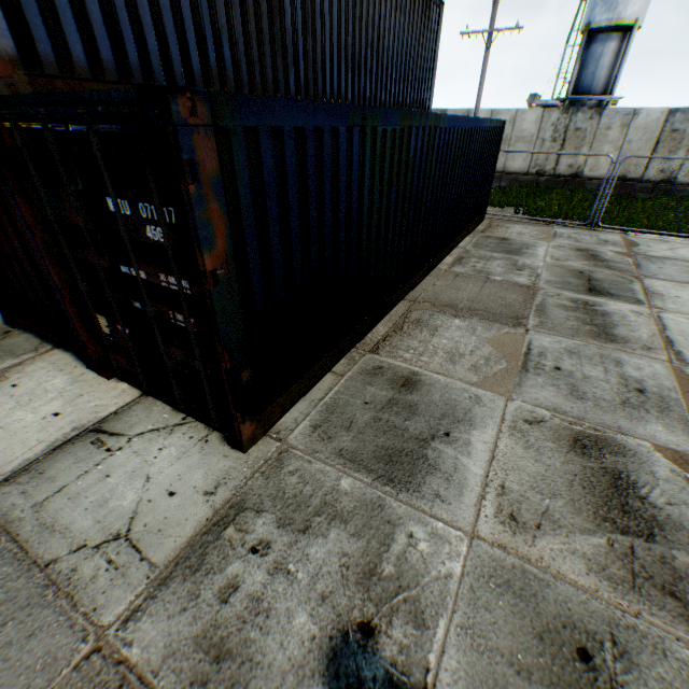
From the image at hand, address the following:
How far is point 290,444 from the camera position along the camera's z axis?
3.63 m

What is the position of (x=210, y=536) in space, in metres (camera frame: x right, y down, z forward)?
(-1.09, 1.57, 2.81)

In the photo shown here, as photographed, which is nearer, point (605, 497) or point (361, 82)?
point (605, 497)

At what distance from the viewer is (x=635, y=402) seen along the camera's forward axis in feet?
13.9

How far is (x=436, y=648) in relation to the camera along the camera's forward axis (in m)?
2.22

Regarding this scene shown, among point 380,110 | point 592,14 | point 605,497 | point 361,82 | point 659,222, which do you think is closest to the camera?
point 605,497

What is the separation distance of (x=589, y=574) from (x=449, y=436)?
1532 mm

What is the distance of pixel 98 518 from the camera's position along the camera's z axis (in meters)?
2.93

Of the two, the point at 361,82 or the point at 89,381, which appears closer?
the point at 89,381

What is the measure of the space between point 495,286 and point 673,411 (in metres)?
3.81

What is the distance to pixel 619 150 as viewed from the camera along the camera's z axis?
53.4ft

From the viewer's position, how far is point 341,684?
2076mm

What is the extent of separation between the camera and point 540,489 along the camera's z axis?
3209 mm

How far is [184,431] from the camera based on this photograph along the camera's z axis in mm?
3768

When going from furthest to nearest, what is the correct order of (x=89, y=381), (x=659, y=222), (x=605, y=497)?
1. (x=659, y=222)
2. (x=89, y=381)
3. (x=605, y=497)

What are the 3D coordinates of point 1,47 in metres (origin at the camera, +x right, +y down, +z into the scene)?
(-3.00, -2.59, 3.01)

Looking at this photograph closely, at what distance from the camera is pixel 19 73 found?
10.3ft

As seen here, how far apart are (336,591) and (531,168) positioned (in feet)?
71.2

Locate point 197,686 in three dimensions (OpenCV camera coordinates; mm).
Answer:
(-880, 2046, 2062)

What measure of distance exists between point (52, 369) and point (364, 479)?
4482 millimetres

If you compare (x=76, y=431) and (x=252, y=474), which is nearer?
(x=252, y=474)

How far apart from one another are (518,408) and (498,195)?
49.2 feet

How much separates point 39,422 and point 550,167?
22.2m
